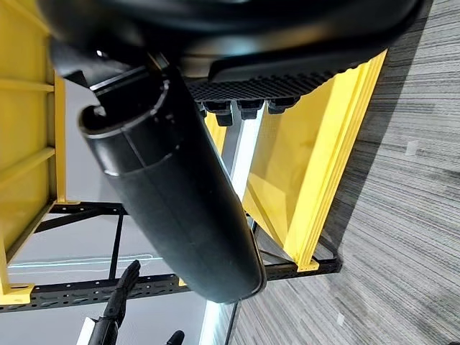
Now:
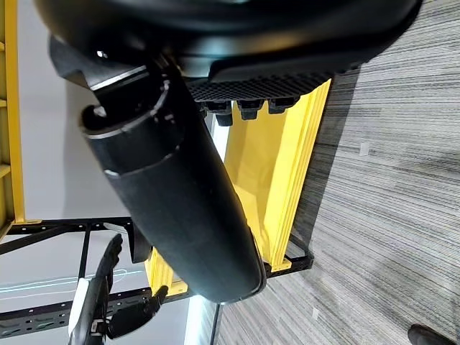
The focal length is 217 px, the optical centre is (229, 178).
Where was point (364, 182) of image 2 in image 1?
[408, 184]
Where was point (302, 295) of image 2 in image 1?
[327, 298]
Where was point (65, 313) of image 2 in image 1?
[99, 291]
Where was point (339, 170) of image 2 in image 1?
[380, 170]
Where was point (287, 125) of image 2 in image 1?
[326, 119]
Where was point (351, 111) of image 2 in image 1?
[399, 106]
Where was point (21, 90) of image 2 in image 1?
hidden
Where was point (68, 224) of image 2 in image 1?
[104, 207]
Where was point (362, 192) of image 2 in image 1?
[405, 196]
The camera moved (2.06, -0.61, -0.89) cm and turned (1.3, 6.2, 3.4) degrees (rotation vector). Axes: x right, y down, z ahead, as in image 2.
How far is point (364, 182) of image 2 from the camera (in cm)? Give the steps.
Same point in image 1: (408, 184)
Lens distortion: small
With the camera's turn undone = (408, 184) rotated by (-1.3, -6.2, -3.4) degrees = (372, 179)
Parallax in x = 372 − 364 = 8 px, too small to triangulate
Depth by eye ≈ 68.0 cm
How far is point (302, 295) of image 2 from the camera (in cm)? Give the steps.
Same point in image 1: (327, 298)
Lens distortion: small
With the camera's turn undone = (327, 298) rotated by (-1.3, -6.2, -3.4) degrees = (308, 294)
Parallax in x = 308 − 302 = 6 px, too small to triangulate
Depth by eye ≈ 85.7 cm
